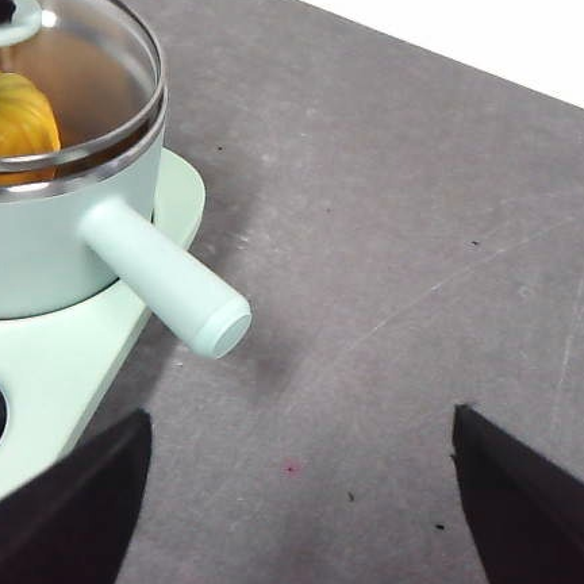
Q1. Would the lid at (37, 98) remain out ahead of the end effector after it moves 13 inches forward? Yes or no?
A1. no

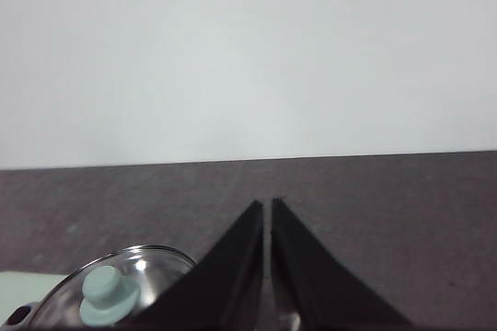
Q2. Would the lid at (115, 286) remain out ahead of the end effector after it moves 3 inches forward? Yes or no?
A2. yes

